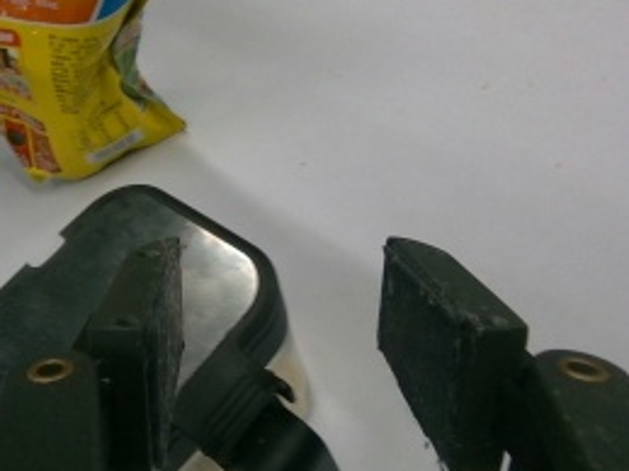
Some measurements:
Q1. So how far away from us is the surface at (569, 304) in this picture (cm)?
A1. 21.6

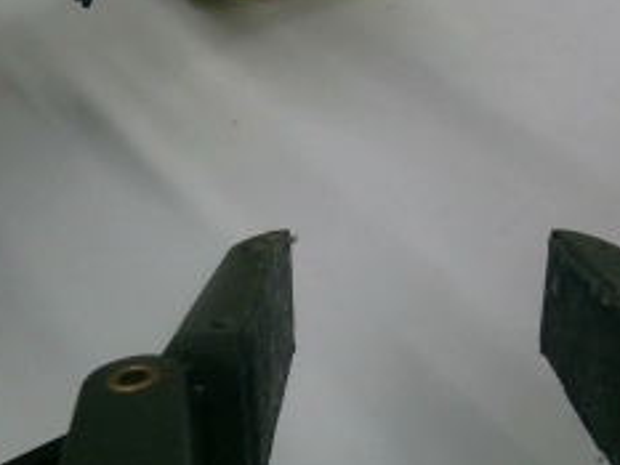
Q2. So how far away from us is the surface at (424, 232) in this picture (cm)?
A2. 17.8

